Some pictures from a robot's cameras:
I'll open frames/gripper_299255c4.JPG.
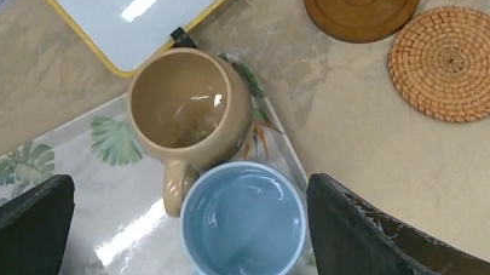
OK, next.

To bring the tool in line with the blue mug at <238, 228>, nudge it right.
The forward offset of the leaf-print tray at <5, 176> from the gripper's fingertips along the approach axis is 19.2 centimetres.
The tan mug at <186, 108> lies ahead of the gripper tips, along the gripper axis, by 21.5 centimetres.
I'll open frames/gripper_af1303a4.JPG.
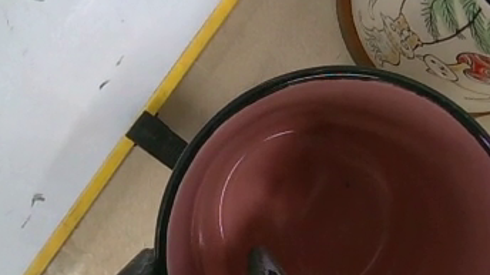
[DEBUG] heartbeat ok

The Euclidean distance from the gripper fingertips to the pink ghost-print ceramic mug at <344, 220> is 5.5 centimetres.
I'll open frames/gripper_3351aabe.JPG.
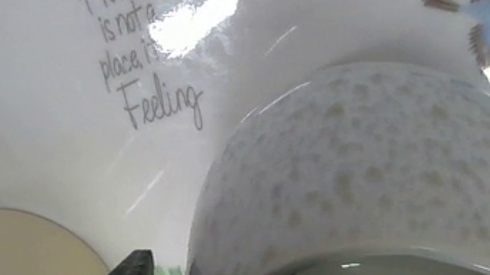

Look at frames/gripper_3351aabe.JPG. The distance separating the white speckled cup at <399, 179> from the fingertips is 6.0 centimetres.
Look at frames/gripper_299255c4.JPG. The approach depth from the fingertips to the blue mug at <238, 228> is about 11.5 centimetres.
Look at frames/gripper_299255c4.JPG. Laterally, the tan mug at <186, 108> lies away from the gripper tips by 1.7 centimetres to the left.
